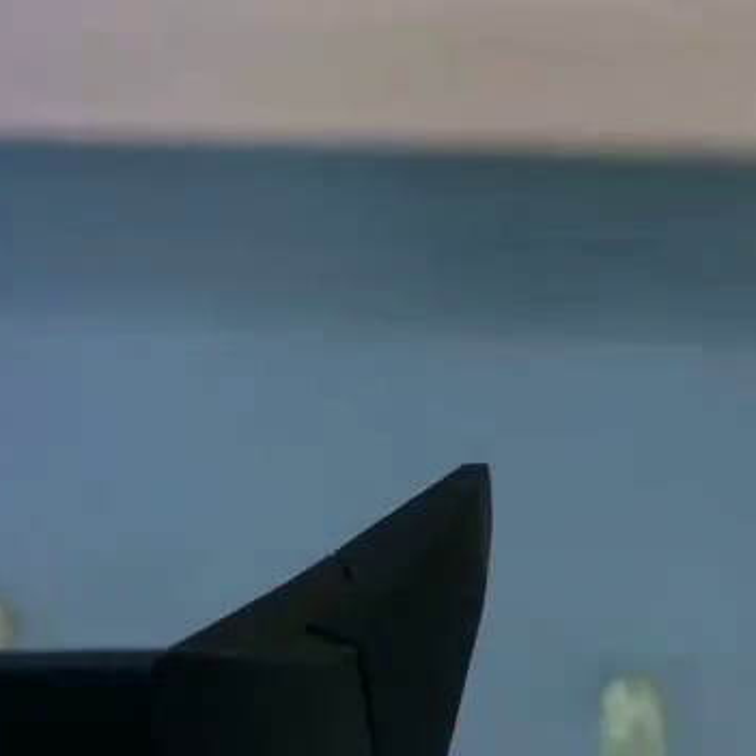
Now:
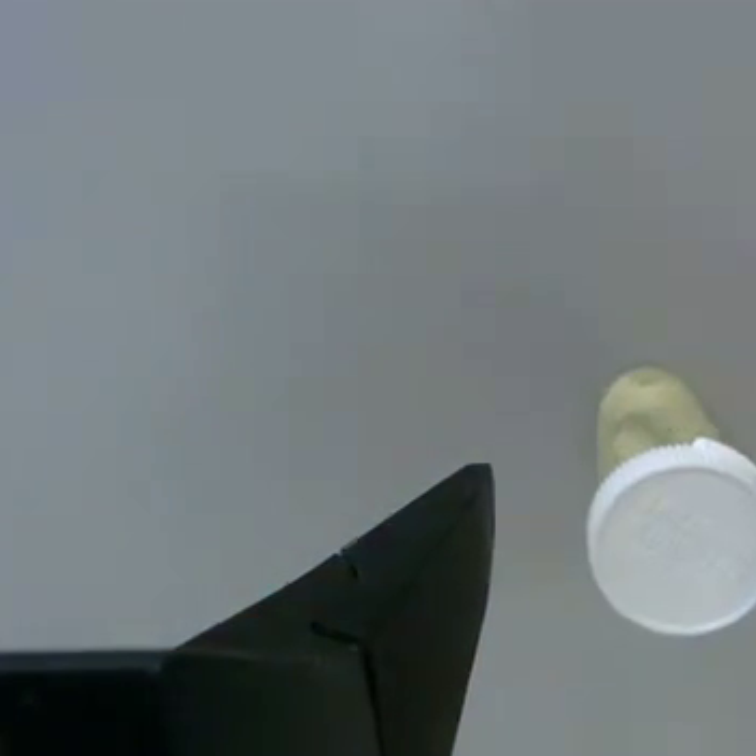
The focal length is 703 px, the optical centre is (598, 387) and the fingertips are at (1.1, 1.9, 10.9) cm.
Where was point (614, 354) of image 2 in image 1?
[606, 659]
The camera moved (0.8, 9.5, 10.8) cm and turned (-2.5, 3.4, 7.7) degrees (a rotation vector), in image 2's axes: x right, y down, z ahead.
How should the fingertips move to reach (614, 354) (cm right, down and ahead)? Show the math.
Match in image 1: (606, 659)
Lens distortion: small
Corrected for the turn = (606, 659) rotated by (2.5, -3.4, -7.7) degrees = (598, 624)
Shift in y = 624 − 354 = 270 px
Pixels from centre = 624 − 387 = 237 px
Depth = (focal length × move down − pixels from centre × move ahead) / shift = (703 × 9.5 − 237 × 10.8) / 270 = (6678.5 − 2559.6) / 270 = 4118.9 / 270 = 15.3 cm
Right of the camera = (x − centre x) × depth / focal length = (614 − 598) × 15.3 / 703 = 0.3 cm
Down from the camera = (y − centre y) × depth / focal length = (354 − 387) × 15.3 / 703 = -0.7 cm
From the fingertips = (right, down, depth) − fingertips = (0.3, -0.7, 15.3) − (1.1, 1.9, 10.9) = (-0.8, -2.6, 4.4) cm
Between the fingers? no
